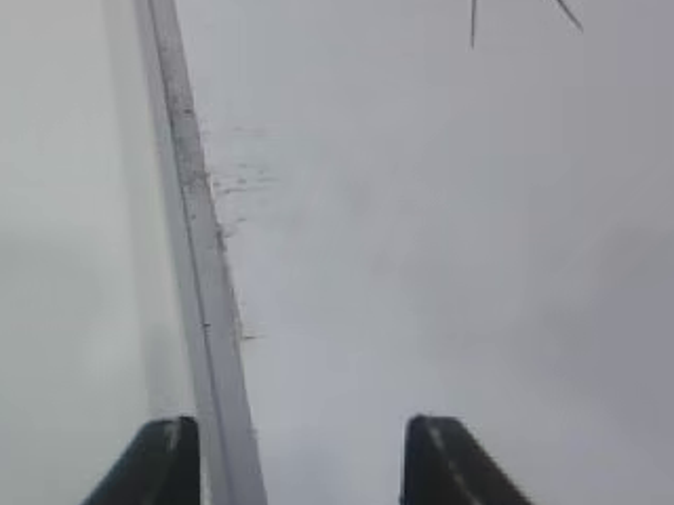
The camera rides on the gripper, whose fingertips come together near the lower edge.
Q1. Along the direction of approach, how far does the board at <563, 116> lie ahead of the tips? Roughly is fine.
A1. 13 inches

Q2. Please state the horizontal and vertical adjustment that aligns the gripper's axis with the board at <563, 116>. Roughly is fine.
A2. 5 inches right, 2 inches down

